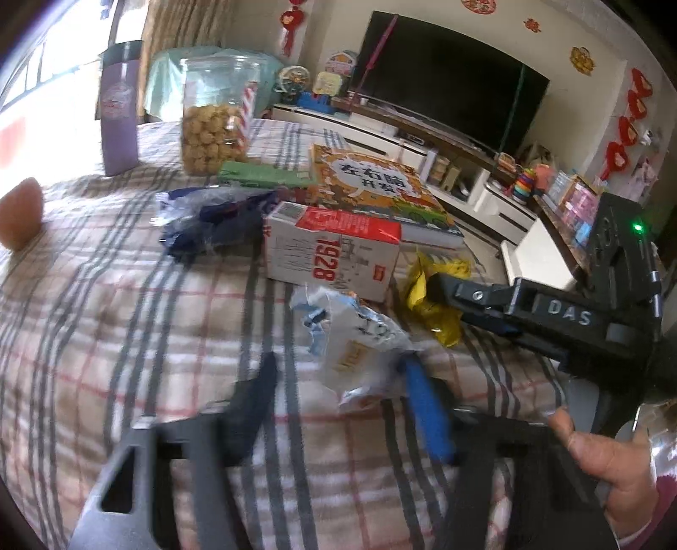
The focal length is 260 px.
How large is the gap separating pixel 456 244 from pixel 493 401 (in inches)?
6.52

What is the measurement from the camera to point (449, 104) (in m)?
1.224

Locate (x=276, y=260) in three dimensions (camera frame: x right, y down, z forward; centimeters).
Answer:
(-4.3, -1.9, 16.5)

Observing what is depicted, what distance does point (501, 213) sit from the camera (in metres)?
1.343

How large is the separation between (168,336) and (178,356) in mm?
15

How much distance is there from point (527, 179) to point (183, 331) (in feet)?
5.752

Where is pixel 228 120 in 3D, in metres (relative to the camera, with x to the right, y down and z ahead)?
(-0.131, -0.194, 0.231)

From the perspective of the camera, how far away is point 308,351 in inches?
5.84

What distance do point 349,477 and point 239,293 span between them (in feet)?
0.423

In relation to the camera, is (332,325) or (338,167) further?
(338,167)

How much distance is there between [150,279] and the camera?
0.150 m

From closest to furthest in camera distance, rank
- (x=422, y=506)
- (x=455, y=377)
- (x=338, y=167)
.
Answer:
1. (x=422, y=506)
2. (x=455, y=377)
3. (x=338, y=167)

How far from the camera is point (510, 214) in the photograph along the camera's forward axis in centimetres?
131.7

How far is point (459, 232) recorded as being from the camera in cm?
25.8

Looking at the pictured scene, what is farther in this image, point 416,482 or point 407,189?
point 407,189

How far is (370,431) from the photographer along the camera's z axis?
12.4cm

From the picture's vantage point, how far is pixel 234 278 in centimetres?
17.0

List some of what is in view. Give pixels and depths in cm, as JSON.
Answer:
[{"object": "milk carton", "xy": [334, 253], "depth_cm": 15.9}, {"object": "crumpled white wrapper", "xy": [360, 351], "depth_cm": 10.4}, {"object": "checked cloth", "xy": [126, 330], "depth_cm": 11.9}]
